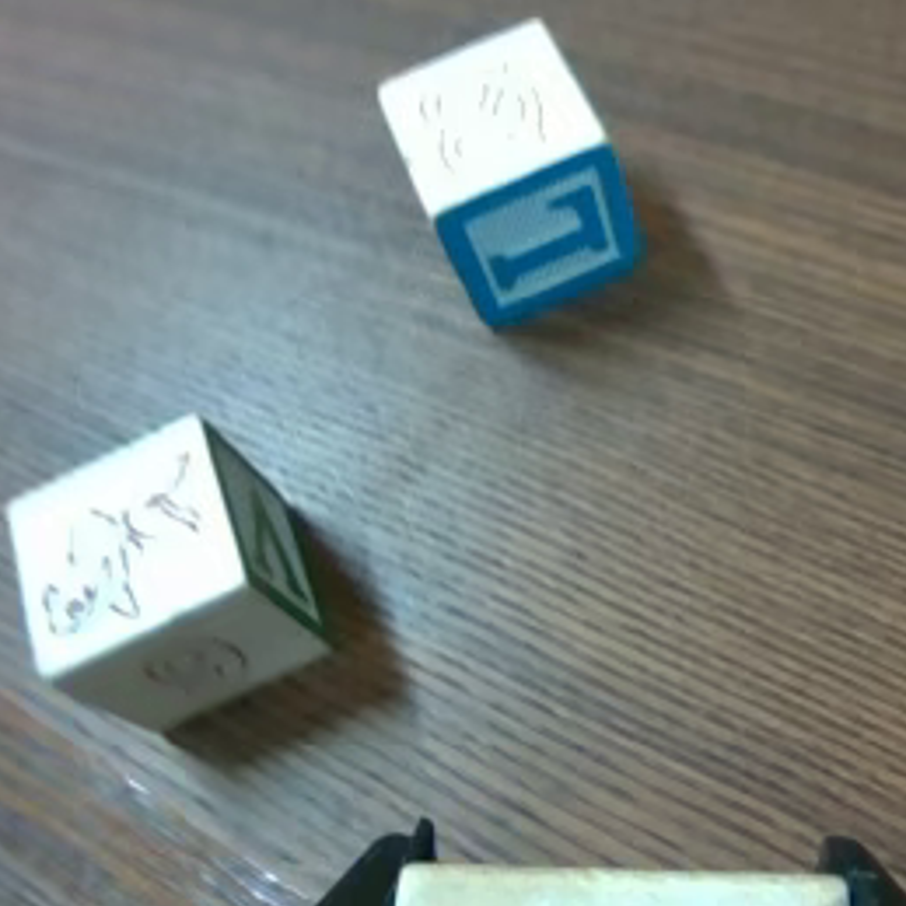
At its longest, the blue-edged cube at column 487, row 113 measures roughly 4.3 cm.
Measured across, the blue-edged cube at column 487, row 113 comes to 2.9 cm.
